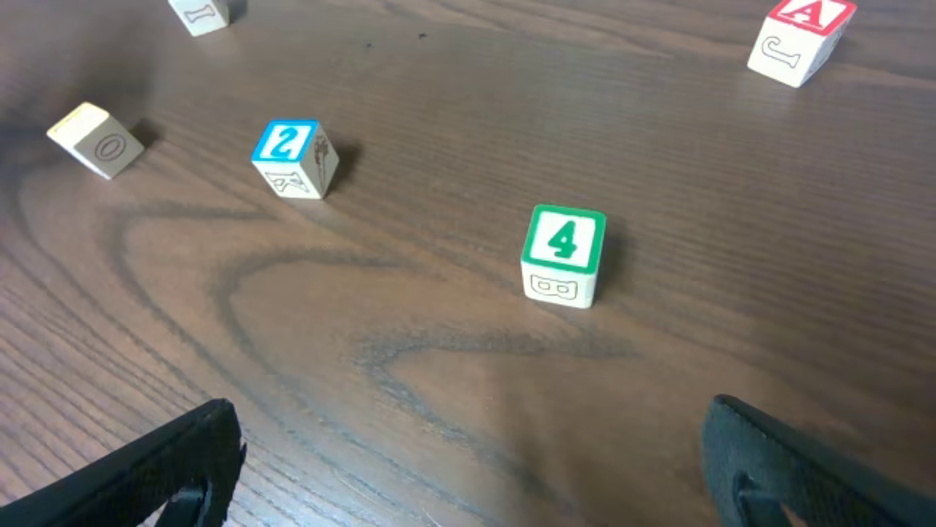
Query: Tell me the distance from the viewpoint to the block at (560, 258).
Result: 18.5 cm
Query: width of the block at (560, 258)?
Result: 2.9 cm
